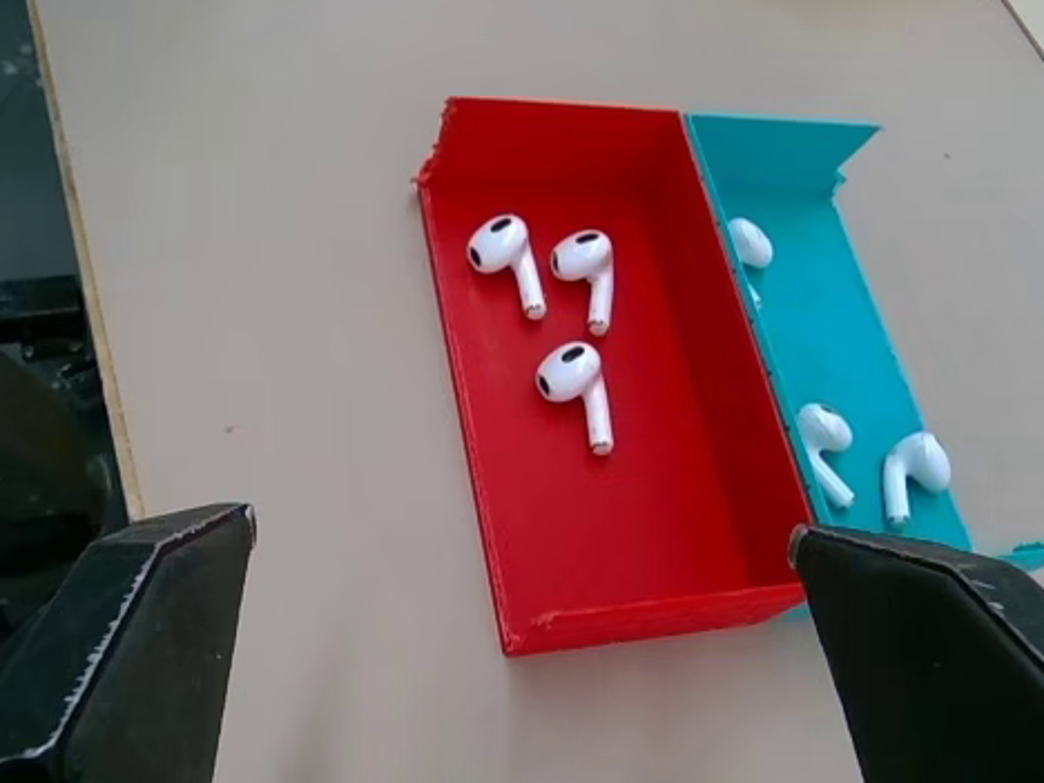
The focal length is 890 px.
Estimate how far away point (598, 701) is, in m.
0.217
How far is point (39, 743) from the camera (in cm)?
5.6
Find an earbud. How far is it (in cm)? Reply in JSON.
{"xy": [500, 244], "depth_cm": 25.1}
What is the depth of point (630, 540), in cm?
23.4
